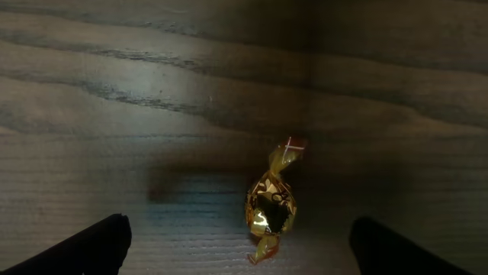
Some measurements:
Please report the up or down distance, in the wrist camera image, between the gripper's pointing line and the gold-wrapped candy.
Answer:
Up 0.5 cm.
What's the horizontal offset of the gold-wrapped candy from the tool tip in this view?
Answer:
Right 1.1 cm.
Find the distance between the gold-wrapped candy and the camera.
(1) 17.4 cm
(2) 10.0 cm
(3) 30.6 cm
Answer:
2
